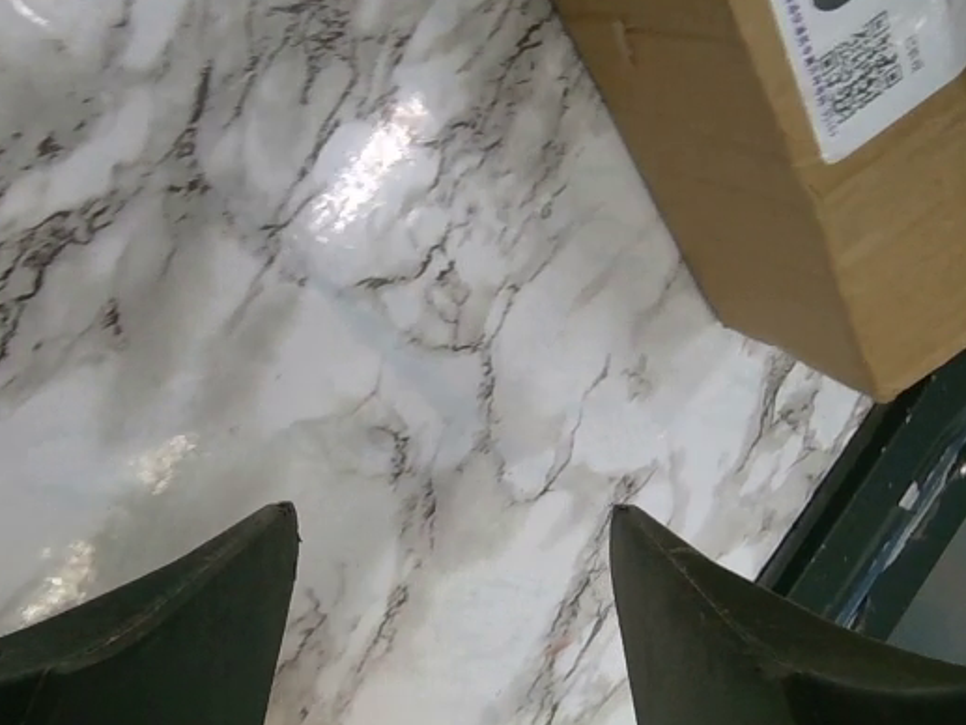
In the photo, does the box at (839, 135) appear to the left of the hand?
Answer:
No.
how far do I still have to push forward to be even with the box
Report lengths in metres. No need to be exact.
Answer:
Around 0.07 meters.
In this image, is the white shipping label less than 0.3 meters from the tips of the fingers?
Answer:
Yes.
